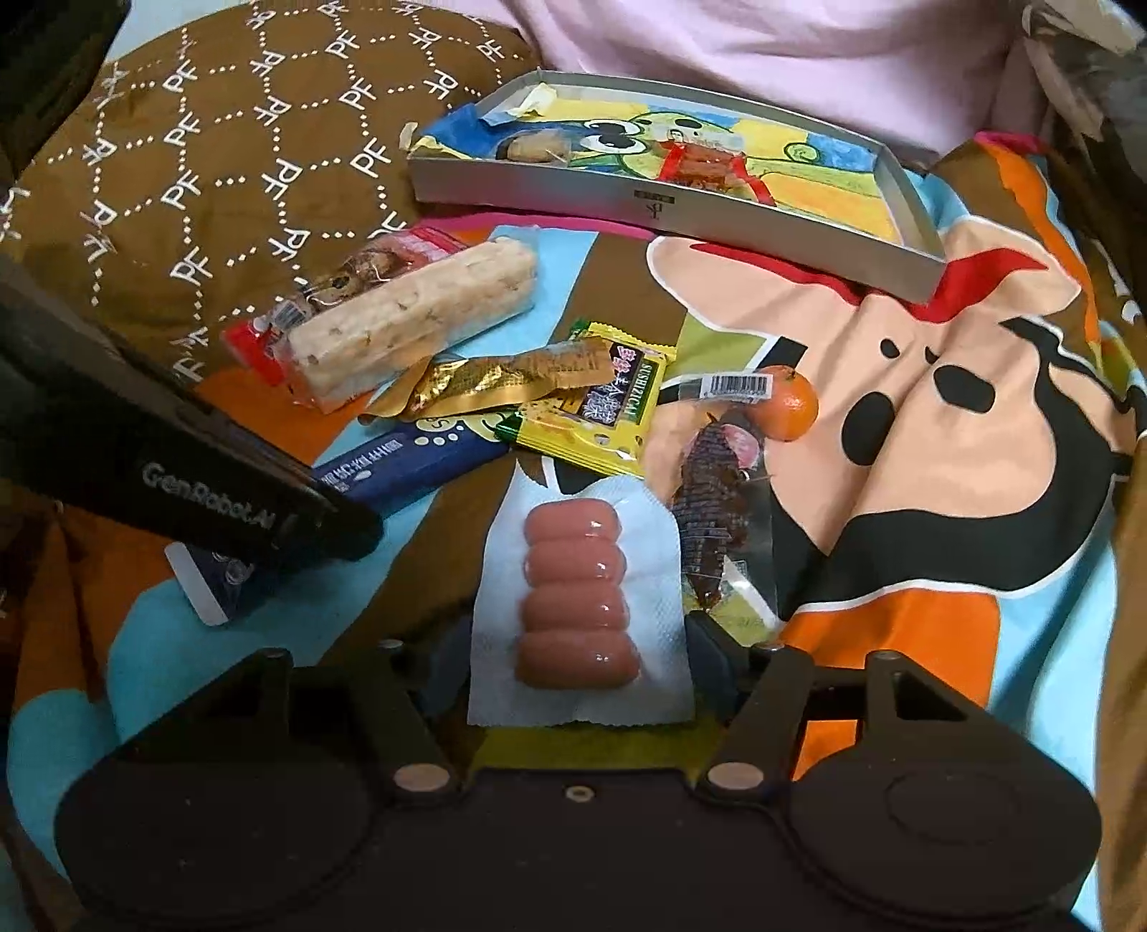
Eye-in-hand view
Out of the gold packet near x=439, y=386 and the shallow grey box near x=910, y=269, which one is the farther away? shallow grey box
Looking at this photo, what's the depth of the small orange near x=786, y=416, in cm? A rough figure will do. 22
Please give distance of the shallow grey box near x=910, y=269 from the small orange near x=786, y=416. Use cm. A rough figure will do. 14
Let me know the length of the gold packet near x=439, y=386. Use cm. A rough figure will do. 10
